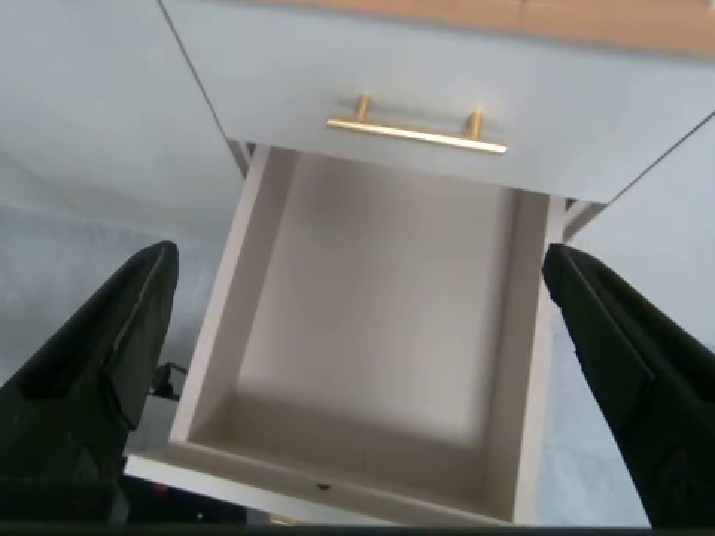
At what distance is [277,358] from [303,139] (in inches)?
11.57

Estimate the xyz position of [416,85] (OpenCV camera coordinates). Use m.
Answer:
(0.046, -0.147, 0.394)

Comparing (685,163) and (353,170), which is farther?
(353,170)

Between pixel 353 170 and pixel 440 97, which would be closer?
pixel 440 97

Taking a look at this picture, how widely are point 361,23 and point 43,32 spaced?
0.281 meters

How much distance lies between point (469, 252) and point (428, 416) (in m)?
0.224

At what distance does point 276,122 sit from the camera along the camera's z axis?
1.566 feet

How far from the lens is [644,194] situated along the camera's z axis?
1.635 feet

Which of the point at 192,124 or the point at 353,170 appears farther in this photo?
the point at 353,170

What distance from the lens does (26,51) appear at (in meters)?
0.430

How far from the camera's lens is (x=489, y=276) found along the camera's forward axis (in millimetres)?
660

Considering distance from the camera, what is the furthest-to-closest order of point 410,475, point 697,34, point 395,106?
point 410,475, point 395,106, point 697,34

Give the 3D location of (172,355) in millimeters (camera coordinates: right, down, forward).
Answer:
(-402, 189, 1024)

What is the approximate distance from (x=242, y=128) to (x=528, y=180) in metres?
0.300

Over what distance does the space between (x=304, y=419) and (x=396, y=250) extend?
0.837 feet

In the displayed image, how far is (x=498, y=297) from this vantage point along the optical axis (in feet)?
2.138

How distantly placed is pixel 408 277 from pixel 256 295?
205 mm

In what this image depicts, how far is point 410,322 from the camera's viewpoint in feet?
2.121

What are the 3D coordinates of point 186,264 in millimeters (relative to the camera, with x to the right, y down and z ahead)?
(-383, -8, 1061)

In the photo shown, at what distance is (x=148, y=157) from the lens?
60.7 centimetres

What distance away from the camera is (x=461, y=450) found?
60.9 centimetres

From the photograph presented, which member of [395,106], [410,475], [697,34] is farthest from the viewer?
[410,475]

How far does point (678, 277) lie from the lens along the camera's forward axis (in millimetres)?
702
